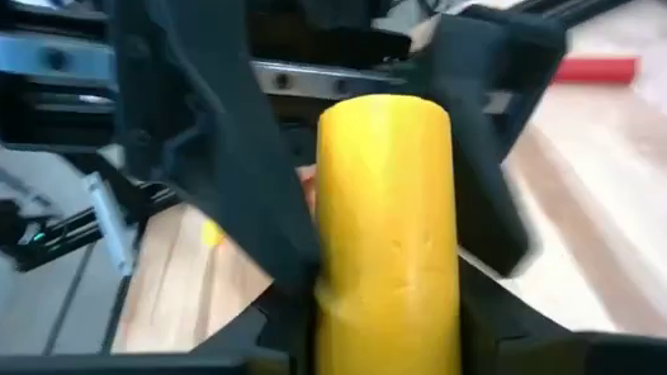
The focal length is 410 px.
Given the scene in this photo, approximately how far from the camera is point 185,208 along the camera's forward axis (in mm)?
615

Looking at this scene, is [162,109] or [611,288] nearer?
[162,109]

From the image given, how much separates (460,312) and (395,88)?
8.6 cm

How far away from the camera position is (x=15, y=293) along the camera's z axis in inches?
95.41

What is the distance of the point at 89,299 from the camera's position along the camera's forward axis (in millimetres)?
2051

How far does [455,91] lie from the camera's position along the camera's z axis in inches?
4.34

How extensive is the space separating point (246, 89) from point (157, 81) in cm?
3.2

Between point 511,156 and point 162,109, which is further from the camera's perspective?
point 511,156

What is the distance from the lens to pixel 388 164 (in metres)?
0.08

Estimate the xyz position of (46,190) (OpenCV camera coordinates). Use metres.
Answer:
(-2.131, 0.023, 2.969)

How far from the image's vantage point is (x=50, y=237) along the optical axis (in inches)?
27.58

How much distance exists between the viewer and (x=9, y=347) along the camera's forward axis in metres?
2.07

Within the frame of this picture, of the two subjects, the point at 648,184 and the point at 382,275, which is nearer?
the point at 382,275

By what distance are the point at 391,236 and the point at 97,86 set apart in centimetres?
10.1

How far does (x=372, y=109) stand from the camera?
8.0 centimetres

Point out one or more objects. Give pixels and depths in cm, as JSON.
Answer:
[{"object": "yellow cylinder", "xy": [386, 224], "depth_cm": 7.4}]

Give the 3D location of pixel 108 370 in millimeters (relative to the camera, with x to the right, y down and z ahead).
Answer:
(-19, 16, 34)
